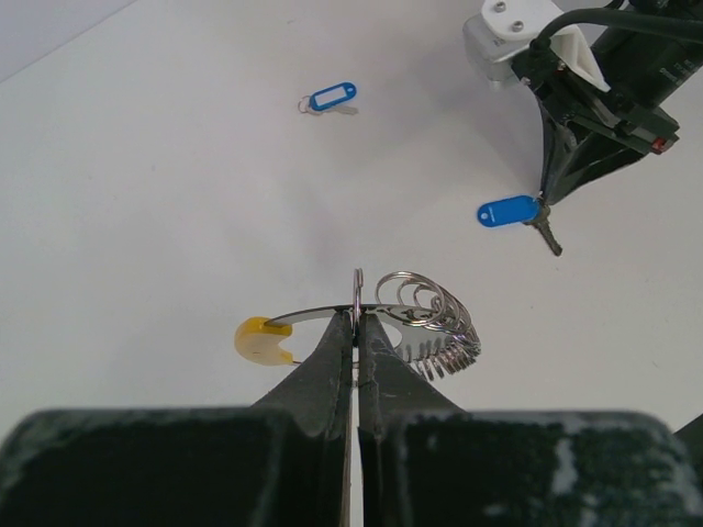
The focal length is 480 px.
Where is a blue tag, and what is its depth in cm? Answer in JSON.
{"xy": [337, 93], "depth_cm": 46.8}
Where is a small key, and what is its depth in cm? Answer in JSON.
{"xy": [542, 222], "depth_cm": 38.4}
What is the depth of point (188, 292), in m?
0.422
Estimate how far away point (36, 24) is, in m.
0.548
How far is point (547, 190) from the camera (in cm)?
36.7
